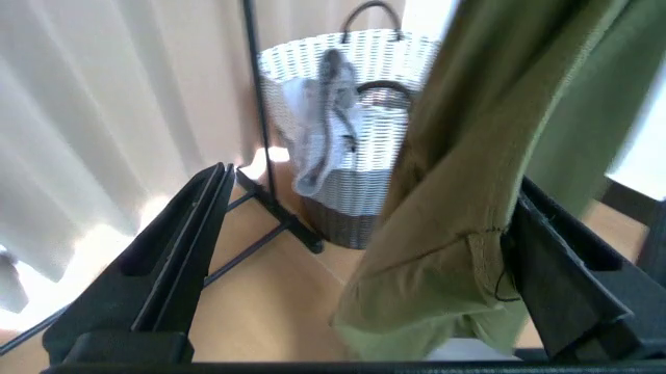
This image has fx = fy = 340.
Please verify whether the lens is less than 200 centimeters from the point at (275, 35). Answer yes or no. Yes
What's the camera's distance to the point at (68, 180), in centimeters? 72.5
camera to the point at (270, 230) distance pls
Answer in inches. 38.3
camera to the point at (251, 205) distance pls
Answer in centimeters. 102.9
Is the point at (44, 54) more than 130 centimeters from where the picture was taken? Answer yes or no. No
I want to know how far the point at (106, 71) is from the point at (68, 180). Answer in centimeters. 25.1
